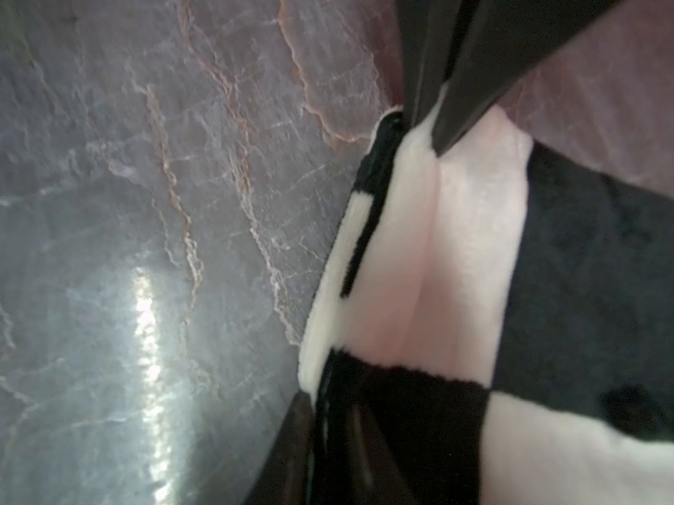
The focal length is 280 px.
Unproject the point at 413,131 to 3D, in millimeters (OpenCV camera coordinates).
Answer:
(30, -45, 115)

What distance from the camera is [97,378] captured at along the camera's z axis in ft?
0.294

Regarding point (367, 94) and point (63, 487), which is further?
point (367, 94)

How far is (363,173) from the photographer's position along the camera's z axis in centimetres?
12.1

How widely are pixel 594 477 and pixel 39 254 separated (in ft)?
0.721

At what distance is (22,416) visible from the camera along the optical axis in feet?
0.274

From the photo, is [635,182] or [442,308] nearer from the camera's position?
[442,308]

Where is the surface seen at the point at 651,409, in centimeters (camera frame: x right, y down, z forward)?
(13.1, 6.1, 12.5)

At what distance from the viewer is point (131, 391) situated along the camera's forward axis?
3.59 inches

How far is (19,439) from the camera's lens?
83mm

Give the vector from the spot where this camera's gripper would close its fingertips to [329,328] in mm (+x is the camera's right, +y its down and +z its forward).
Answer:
(1, -25, 4)

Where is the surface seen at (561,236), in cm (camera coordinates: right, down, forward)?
(10.1, -0.7, 13.3)

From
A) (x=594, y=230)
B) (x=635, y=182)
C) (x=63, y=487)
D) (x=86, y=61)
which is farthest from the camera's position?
(x=635, y=182)

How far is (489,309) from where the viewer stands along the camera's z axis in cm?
11.9

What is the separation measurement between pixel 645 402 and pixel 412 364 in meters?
0.103

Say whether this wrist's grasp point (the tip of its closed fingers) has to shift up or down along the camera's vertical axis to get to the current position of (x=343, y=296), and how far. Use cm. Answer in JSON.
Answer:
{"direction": "up", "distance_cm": 3.5}

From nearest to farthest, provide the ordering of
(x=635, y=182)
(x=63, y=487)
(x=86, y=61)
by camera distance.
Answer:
(x=63, y=487) → (x=86, y=61) → (x=635, y=182)

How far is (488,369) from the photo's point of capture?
116 mm

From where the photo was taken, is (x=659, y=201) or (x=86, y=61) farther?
(x=659, y=201)

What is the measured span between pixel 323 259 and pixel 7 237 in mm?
108

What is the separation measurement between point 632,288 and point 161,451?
0.202m

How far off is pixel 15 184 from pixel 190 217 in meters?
0.059

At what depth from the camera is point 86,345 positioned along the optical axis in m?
0.091

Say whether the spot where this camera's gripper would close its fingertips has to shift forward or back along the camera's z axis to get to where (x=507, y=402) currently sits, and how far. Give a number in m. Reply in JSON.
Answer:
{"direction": "forward", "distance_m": 0.021}

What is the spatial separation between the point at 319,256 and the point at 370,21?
4.50 inches

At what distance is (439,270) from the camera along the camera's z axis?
0.382ft

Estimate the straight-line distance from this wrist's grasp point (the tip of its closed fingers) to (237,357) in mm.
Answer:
35
